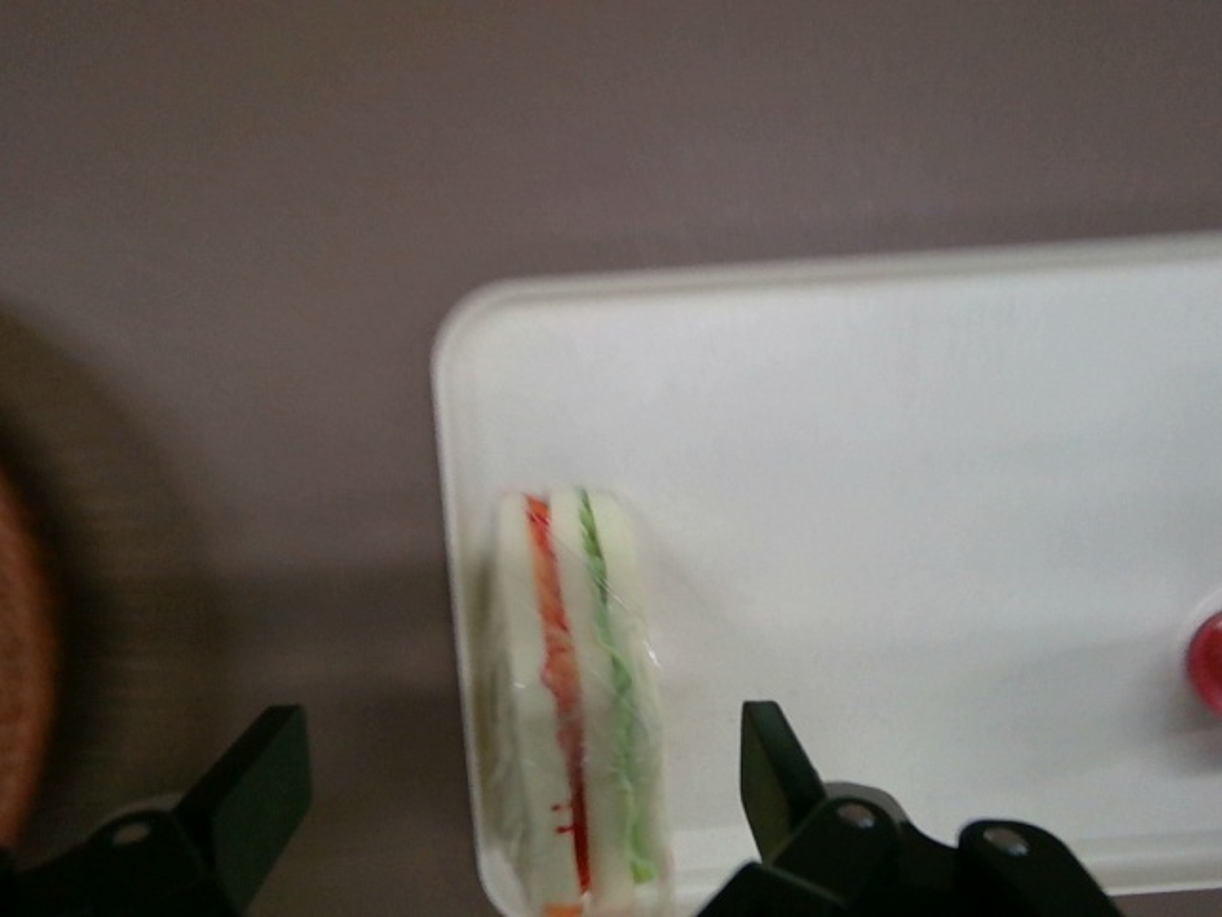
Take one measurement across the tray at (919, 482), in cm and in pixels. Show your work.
True size ≈ 21.5 cm
Edges: (824, 262), (855, 781)
Size in pixels = sqrt((855 - 824)^2 + (781 - 262)^2) = 520 px
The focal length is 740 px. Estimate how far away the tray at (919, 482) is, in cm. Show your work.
Depth = focal length * true size / size in pixels = 740 * 21.5 / 520 = 30.6 cm
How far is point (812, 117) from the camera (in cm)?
29.2
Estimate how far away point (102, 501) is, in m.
0.299
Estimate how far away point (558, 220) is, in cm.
29.5
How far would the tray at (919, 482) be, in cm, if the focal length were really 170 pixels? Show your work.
Depth = focal length * true size / size in pixels = 170 * 21.5 / 520 = 7.0 cm
